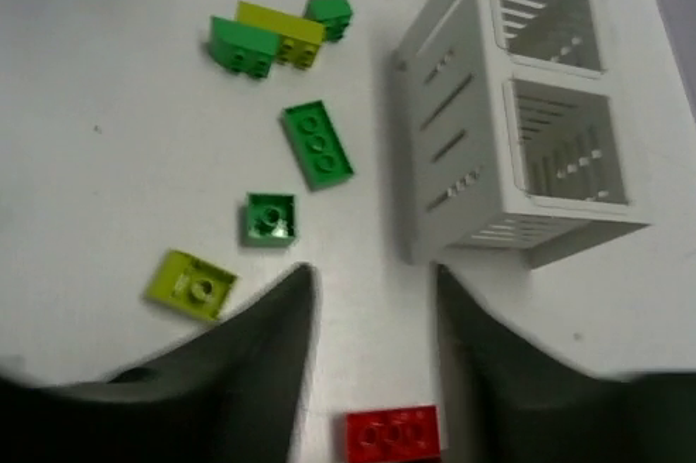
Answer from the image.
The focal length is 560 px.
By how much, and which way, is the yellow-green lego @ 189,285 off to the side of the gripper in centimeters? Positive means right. -12.1
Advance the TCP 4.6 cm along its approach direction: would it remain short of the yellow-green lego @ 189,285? yes
